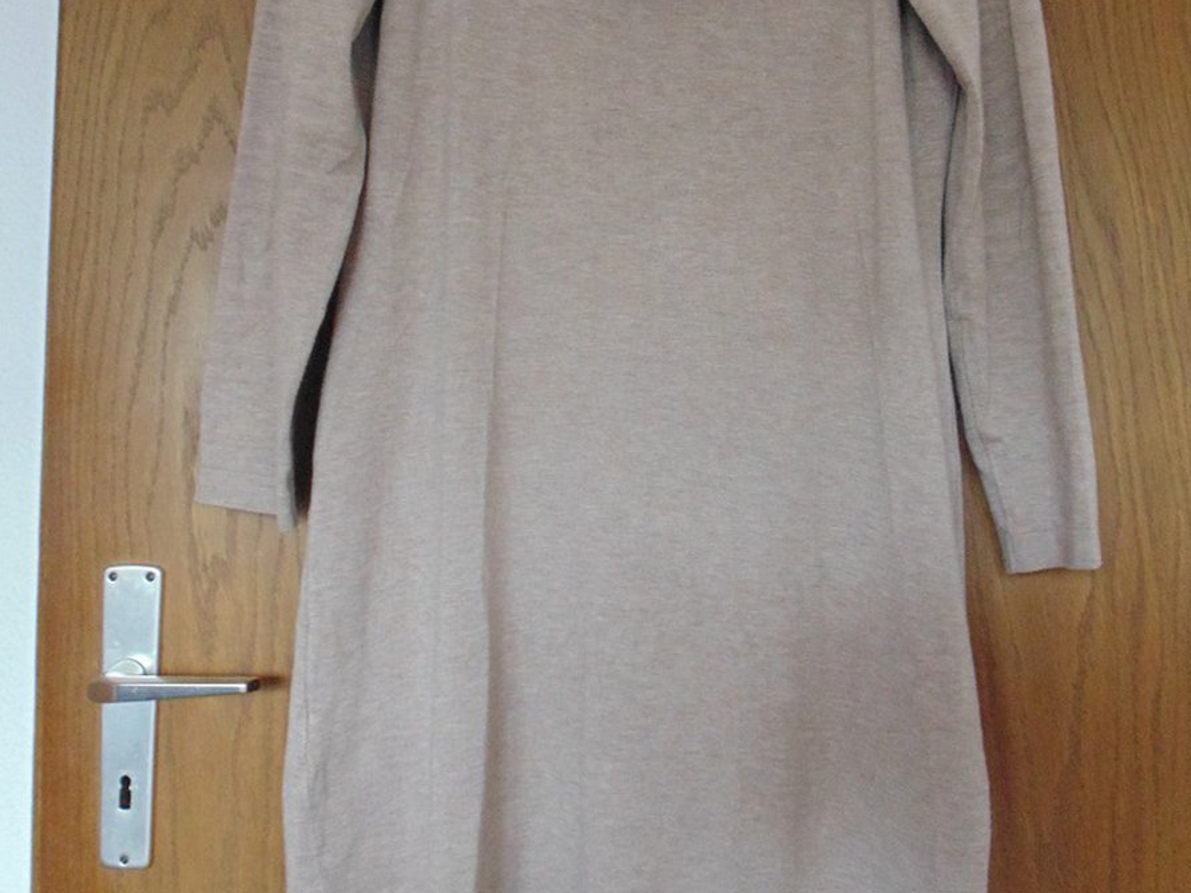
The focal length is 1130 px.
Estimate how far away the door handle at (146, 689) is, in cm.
76.9
